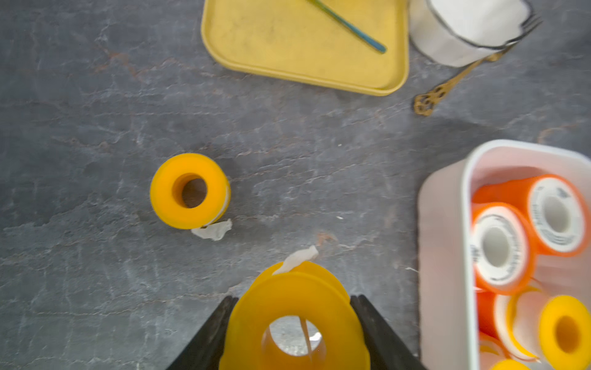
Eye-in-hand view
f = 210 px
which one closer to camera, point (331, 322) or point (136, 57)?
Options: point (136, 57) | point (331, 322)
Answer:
point (331, 322)
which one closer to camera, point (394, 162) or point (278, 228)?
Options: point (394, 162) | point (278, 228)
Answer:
point (278, 228)
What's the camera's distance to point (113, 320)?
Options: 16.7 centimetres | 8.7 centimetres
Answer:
16.7 centimetres
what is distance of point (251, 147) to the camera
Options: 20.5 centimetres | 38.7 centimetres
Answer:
20.5 centimetres
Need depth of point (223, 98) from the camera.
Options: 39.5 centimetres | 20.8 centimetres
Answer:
20.8 centimetres
